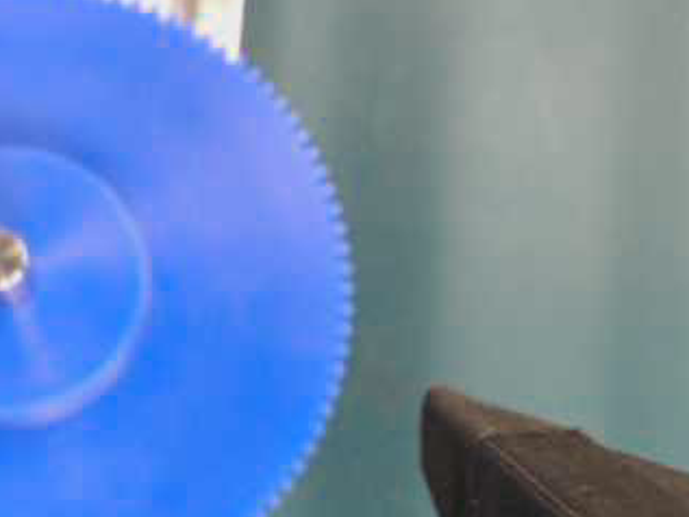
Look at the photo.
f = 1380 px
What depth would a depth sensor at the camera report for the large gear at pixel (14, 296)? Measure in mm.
285mm
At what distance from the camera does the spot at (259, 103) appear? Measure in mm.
321mm
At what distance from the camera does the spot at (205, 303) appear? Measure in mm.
306mm
